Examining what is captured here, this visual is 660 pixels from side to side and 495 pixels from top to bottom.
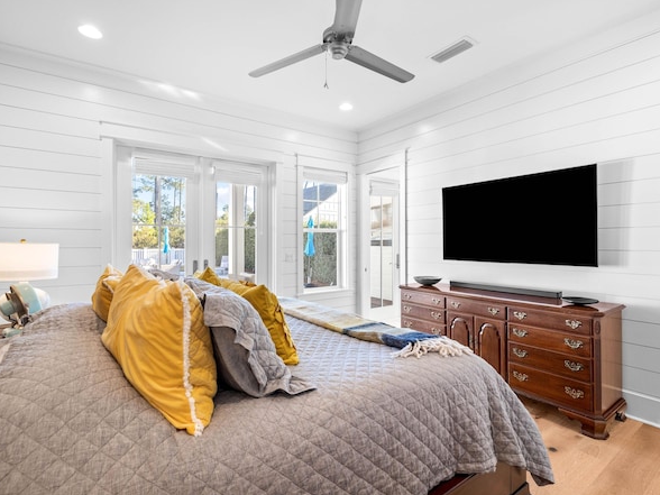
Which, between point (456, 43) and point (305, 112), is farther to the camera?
point (305, 112)

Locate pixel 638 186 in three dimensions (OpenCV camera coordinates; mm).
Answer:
(2089, -411, 2568)

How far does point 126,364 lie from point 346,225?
13.1ft

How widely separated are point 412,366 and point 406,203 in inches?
119

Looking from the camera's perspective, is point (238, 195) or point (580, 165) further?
point (238, 195)

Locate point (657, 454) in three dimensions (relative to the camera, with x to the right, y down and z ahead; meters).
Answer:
(1.90, 1.20, 2.20)

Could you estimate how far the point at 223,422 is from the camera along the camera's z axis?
1025mm

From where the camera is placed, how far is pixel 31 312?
217cm

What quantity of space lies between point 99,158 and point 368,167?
294 centimetres

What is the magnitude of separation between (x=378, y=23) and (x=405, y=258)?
242cm

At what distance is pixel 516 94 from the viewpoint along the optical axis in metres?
3.23

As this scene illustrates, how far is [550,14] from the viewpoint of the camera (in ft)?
8.23

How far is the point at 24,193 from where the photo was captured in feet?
9.65

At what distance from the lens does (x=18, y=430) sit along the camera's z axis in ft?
2.68

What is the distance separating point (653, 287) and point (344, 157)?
3382mm

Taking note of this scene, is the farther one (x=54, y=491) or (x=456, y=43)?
(x=456, y=43)

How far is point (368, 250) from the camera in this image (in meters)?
5.00

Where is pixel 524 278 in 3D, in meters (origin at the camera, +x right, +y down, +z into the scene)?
(1.64, 0.26, 3.18)

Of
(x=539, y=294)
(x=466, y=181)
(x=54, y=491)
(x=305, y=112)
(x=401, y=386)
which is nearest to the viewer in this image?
(x=54, y=491)

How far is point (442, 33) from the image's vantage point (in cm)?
272

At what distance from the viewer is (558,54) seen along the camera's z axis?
9.71 feet

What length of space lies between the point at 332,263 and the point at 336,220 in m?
0.56

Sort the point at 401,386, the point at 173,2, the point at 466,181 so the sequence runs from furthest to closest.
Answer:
the point at 466,181
the point at 173,2
the point at 401,386
